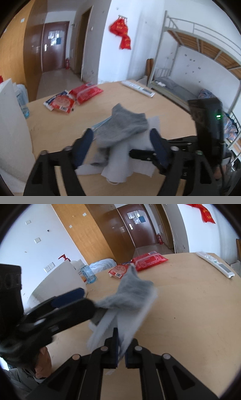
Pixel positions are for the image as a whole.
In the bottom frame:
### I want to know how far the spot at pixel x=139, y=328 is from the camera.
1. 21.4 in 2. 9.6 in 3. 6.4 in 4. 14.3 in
3

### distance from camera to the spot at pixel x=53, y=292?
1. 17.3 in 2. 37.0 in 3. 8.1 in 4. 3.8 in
3

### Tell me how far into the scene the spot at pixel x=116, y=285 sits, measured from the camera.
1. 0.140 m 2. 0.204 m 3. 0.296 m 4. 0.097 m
3

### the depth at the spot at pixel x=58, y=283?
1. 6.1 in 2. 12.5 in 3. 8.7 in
3

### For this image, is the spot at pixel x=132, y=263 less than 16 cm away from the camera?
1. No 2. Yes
1

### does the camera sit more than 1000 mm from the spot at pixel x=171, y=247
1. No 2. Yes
2

